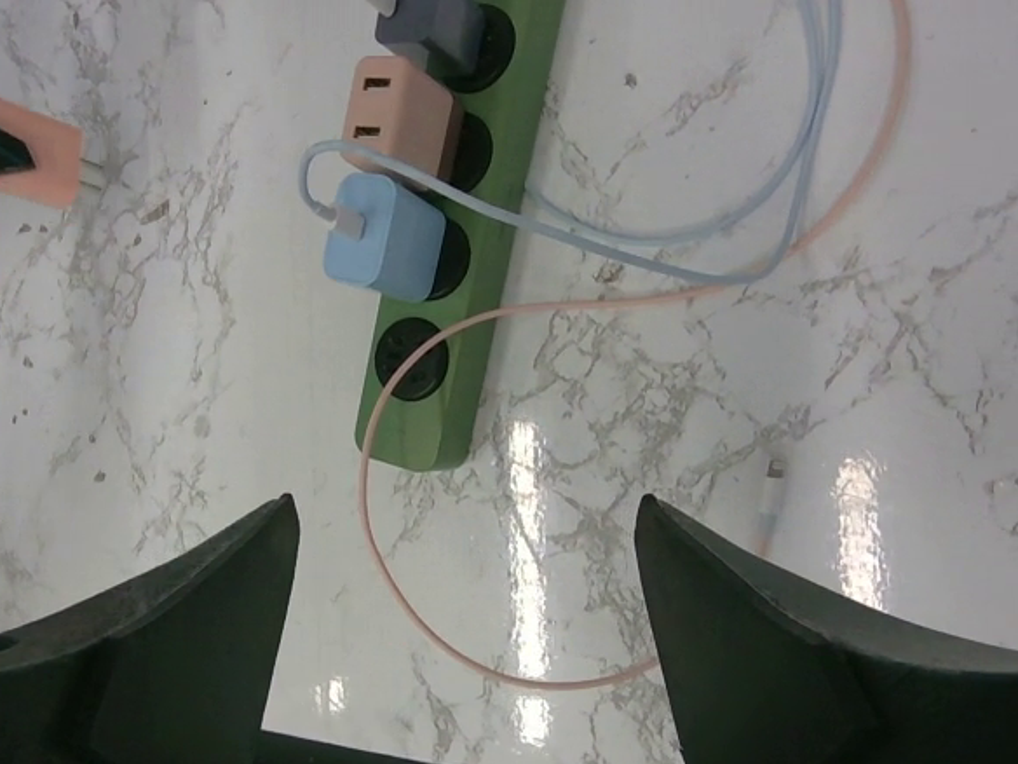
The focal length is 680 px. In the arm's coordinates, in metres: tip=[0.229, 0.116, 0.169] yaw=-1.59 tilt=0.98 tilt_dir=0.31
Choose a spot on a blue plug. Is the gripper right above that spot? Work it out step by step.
Blue plug: pixel (380, 236)
Where the gripper would land: (626, 481)
Offset right in the picture ≈ -0.073 m
Offset up in the picture ≈ 0.094 m
Picture right, in the arm's axes = (cos(yaw), sin(yaw)) = (cos(-1.59), sin(-1.59)) = (-0.019, -1.000)
Picture up, in the arm's axes = (-sin(yaw), cos(yaw)) = (1.000, -0.019)
Move = offset right · picture right + offset up · picture up = -0.073 · (-0.019, -1.000) + 0.094 · (1.000, -0.019) = (0.095, 0.071) m
Target = tip + move = (0.229, 0.116) + (0.095, 0.071) = (0.324, 0.187) m
Distance to move = √(0.095² + 0.071²) = 0.119 m
Lined up (within 0.02 m)? 0.119 ≥ 0.02, so no
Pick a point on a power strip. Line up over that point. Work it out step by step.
Power strip: pixel (443, 349)
Where the gripper would land: (626, 481)
Offset right in the picture ≈ -0.070 m
Offset up in the picture ≈ 0.057 m
Picture right, in the arm's axes = (cos(yaw), sin(yaw)) = (cos(-1.59), sin(-1.59)) = (-0.019, -1.000)
Picture up, in the arm's axes = (-sin(yaw), cos(yaw)) = (1.000, -0.019)
Move = offset right · picture right + offset up · picture up = -0.070 · (-0.019, -1.000) + 0.057 · (1.000, -0.019) = (0.058, 0.069) m
Target = tip + move = (0.229, 0.116) + (0.058, 0.069) = (0.287, 0.185) m
Distance to move = √(0.058² + 0.069²) = 0.090 m
Lined up before moving (within 0.02 m)? 0.090 ≥ 0.02, so no
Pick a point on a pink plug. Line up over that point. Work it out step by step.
Pink plug: pixel (398, 109)
Where the gripper would land: (626, 481)
Offset right in the picture ≈ -0.064 m
Offset up in the picture ≈ 0.139 m
Picture right, in the arm's axes = (cos(yaw), sin(yaw)) = (cos(-1.59), sin(-1.59)) = (-0.019, -1.000)
Picture up, in the arm's axes = (-sin(yaw), cos(yaw)) = (1.000, -0.019)
Move = offset right · picture right + offset up · picture up = -0.064 · (-0.019, -1.000) + 0.139 · (1.000, -0.019) = (0.140, 0.061) m
Target = tip + move = (0.229, 0.116) + (0.140, 0.061) = (0.369, 0.177) m
Distance to move = √(0.140² + 0.061²) = 0.153 m
Lined up before moving (within 0.02 m)? 0.153 ≥ 0.02, so no
